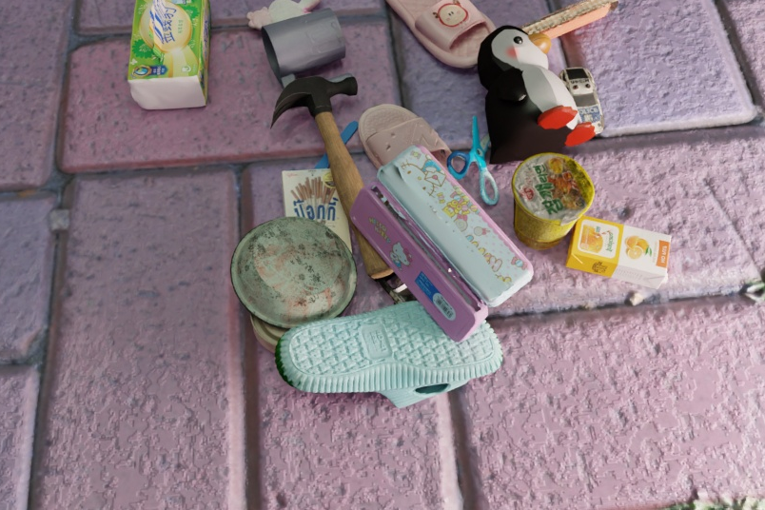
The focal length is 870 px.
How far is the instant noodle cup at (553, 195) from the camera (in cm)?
110.5
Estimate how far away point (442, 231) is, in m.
0.993
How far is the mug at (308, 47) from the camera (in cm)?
127.5
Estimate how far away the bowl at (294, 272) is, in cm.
106.4
